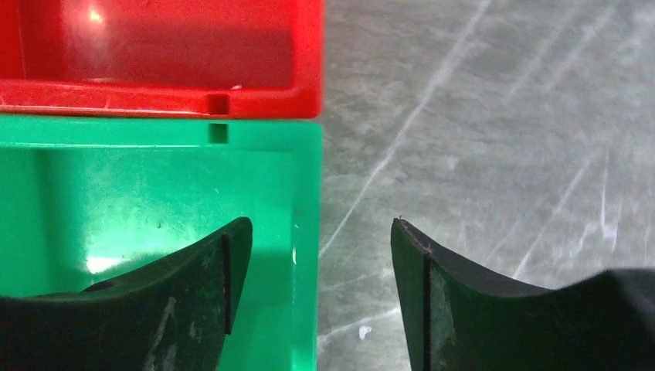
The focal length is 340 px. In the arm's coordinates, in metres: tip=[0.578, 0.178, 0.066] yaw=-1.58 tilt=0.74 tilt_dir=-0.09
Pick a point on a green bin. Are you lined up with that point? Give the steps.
Green bin: pixel (121, 187)
Going straight down, the gripper lands at: (320, 226)
Error right in the picture ≈ -0.111 m
Error up in the picture ≈ 0.012 m
Picture right, in the arm's axes = (cos(yaw), sin(yaw)) = (cos(-1.58), sin(-1.58)) = (-0.009, -1.000)
Picture up, in the arm's axes = (-sin(yaw), cos(yaw)) = (1.000, -0.009)
Move = error right * picture right + error up * picture up = -0.111 * (-0.009, -1.000) + 0.012 * (1.000, -0.009) = (0.013, 0.111) m
Goal = tip + move = (0.578, 0.178) + (0.013, 0.111) = (0.591, 0.289) m
Distance to move = sqrt(0.013^2 + 0.111^2) = 0.112 m
Lined up (within 0.02 m)? 0.112 >= 0.02, so no
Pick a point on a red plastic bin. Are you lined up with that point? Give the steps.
Red plastic bin: pixel (153, 58)
Going straight down, the gripper lands at: (320, 226)
Error right in the picture ≈ -0.089 m
Error up in the picture ≈ 0.082 m
Picture right, in the arm's axes = (cos(yaw), sin(yaw)) = (cos(-1.58), sin(-1.58)) = (-0.009, -1.000)
Picture up, in the arm's axes = (-sin(yaw), cos(yaw)) = (1.000, -0.009)
Move = error right * picture right + error up * picture up = -0.089 * (-0.009, -1.000) + 0.082 * (1.000, -0.009) = (0.083, 0.088) m
Goal = tip + move = (0.578, 0.178) + (0.083, 0.088) = (0.661, 0.266) m
Distance to move = sqrt(0.083^2 + 0.088^2) = 0.121 m
Lined up (within 0.02 m)? 0.121 >= 0.02, so no
